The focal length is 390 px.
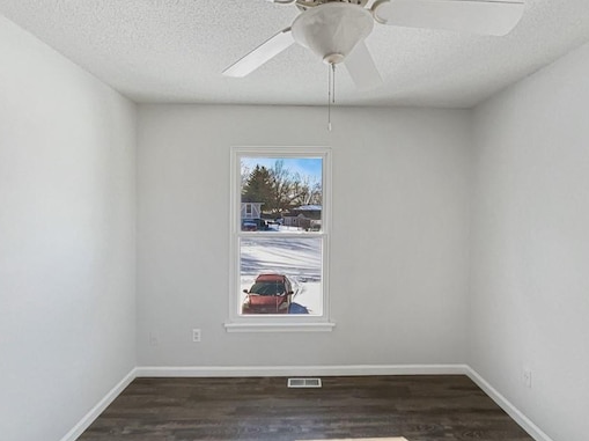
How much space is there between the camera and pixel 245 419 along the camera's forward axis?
107 inches

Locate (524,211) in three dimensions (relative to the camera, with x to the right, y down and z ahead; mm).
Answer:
(1601, -61, 2676)

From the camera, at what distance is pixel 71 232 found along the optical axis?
252 centimetres

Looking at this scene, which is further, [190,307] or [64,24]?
[190,307]

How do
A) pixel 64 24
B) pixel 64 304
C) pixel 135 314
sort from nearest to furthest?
pixel 64 24 → pixel 64 304 → pixel 135 314

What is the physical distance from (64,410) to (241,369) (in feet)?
4.73

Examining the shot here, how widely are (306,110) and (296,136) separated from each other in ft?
0.78

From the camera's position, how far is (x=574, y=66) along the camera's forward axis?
87.4 inches

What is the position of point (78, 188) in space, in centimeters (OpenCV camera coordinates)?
(-142, -21, 261)

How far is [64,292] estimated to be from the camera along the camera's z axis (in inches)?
95.5

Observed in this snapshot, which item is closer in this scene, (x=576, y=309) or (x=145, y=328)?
(x=576, y=309)

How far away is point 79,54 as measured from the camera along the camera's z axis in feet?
8.02

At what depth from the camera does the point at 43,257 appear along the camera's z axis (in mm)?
2245

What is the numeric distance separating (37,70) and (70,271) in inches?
46.4

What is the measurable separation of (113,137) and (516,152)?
119 inches

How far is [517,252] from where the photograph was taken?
2752 millimetres

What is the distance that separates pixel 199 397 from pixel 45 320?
1354mm

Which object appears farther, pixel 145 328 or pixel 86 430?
pixel 145 328

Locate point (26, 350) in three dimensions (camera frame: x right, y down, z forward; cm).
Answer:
(-142, 69, 208)

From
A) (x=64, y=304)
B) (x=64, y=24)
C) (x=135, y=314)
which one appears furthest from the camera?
(x=135, y=314)

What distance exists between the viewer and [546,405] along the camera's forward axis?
7.75 ft

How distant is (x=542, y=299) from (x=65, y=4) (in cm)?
308

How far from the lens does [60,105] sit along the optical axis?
2.43 m
